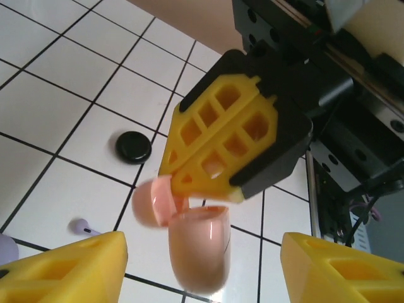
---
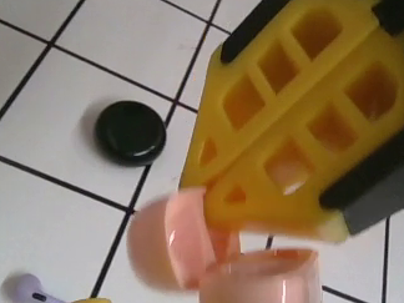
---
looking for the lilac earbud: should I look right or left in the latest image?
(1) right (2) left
2
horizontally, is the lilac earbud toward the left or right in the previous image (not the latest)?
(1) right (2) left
2
